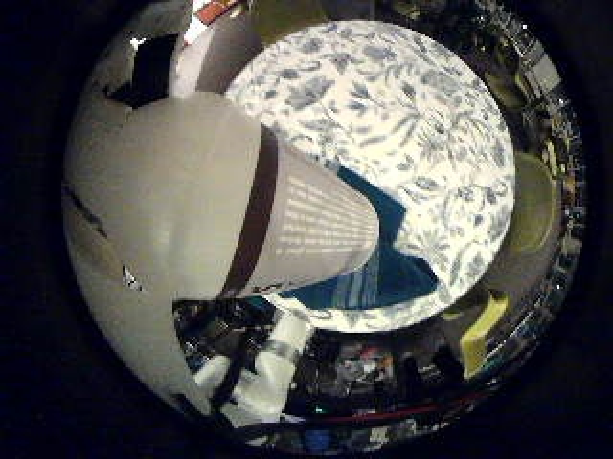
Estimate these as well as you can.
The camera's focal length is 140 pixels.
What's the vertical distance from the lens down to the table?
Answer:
The camera is at 285 mm.
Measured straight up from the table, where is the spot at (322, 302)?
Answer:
Its height is 74 mm.
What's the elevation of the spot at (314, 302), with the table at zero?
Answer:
Its height is 71 mm.
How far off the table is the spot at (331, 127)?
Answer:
It's 0 mm up.
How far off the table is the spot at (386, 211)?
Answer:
Its height is 18 mm.
